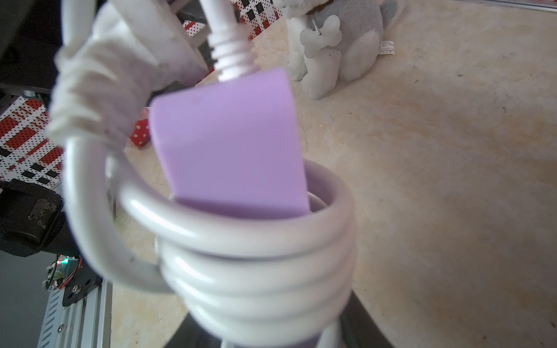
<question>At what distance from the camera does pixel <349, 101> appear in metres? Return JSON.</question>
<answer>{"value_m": 0.327}</answer>
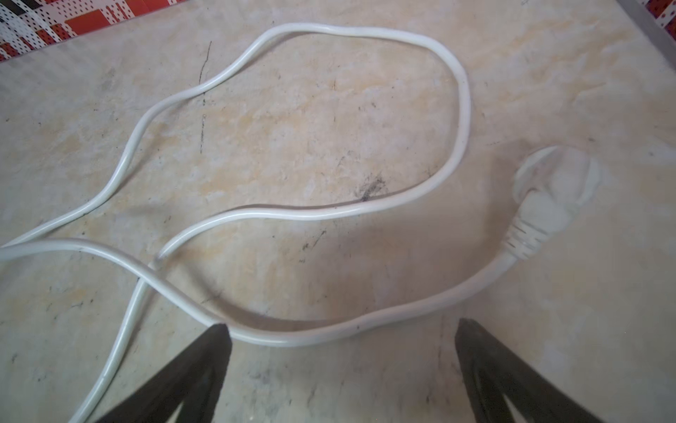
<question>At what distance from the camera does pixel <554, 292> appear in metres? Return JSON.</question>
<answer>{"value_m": 0.122}</answer>
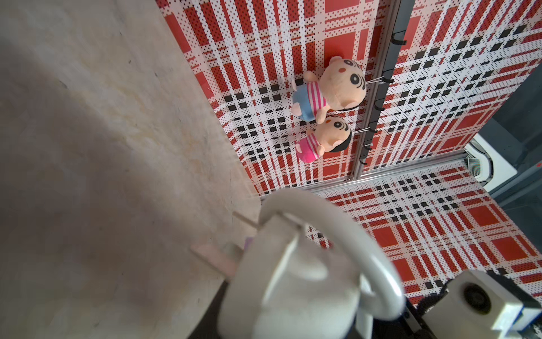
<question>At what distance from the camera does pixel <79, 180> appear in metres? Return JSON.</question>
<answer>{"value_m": 0.145}</answer>
